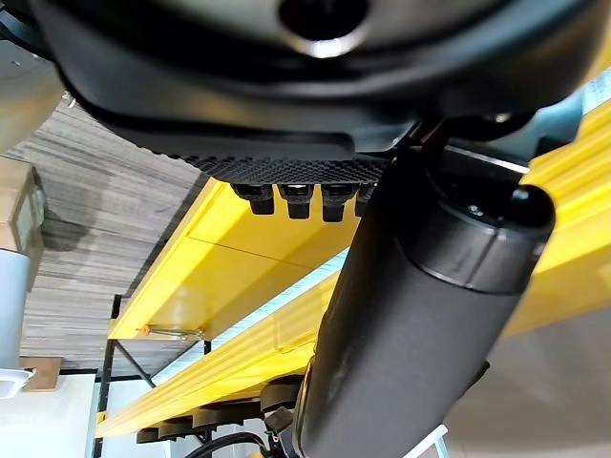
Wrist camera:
Say whether the point at (51,246) is located less than 60 centimeters from the camera that shot this. nope
Checking: how far is the point at (62,221) from my camera right now, in cm? Number only. 84.9
Find the distance between the point at (28,221) and the camera. Use cm. Number only. 70.7
how far the point at (265,244) from the point at (339,174)
Use cm. Number only. 72.4
